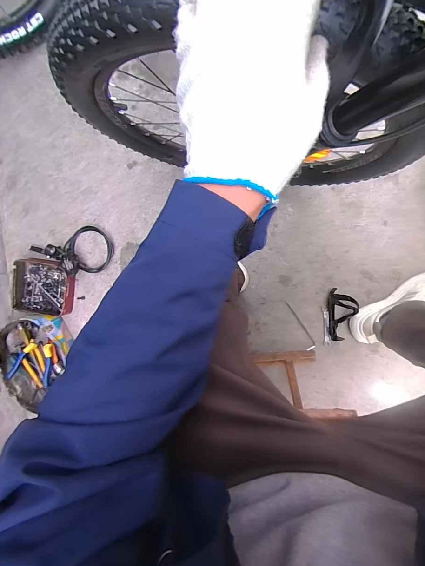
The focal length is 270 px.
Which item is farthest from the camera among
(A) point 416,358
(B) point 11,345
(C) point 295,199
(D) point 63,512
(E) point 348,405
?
(B) point 11,345

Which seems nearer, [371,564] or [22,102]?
[371,564]

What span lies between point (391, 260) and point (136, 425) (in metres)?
0.78

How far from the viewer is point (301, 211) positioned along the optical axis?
28.78 inches

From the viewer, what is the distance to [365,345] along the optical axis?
0.77 m

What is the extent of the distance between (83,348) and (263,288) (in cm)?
62.5

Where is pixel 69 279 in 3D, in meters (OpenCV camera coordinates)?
(-0.427, -0.012, 0.820)

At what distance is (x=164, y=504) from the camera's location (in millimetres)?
225

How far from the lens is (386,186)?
2.319 feet

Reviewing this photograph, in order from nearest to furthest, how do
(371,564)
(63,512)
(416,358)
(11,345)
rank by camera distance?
(63,512) → (371,564) → (416,358) → (11,345)

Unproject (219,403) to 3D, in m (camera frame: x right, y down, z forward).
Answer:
(0.008, 0.133, 0.299)

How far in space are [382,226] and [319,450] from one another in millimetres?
608

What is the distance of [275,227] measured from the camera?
0.73 m

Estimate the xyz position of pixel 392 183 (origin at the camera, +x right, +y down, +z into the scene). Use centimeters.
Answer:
(47.9, -26.4, 70.4)

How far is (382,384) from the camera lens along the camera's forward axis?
77.7 cm

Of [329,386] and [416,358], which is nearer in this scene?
[416,358]

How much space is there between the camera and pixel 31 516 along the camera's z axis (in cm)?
17.7

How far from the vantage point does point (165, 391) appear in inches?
8.10

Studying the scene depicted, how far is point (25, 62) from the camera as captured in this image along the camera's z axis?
2.360 feet

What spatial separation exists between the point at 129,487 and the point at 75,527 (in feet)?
0.12

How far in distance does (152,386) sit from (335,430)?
310mm

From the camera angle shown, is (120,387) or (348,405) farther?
(348,405)
